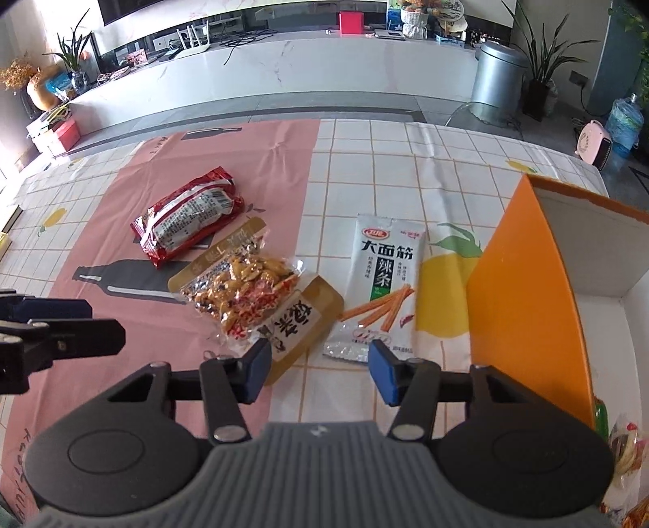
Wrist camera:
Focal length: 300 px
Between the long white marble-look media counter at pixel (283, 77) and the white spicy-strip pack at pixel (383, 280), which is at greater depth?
The long white marble-look media counter.
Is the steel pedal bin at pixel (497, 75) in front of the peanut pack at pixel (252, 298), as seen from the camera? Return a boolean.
False
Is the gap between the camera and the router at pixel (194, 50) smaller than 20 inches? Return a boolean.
False
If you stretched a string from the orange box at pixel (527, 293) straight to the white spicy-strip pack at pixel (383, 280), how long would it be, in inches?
About 4.5 inches.
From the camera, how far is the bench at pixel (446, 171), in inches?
About 12.3 inches.
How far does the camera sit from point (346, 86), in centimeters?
About 133.1 centimeters.
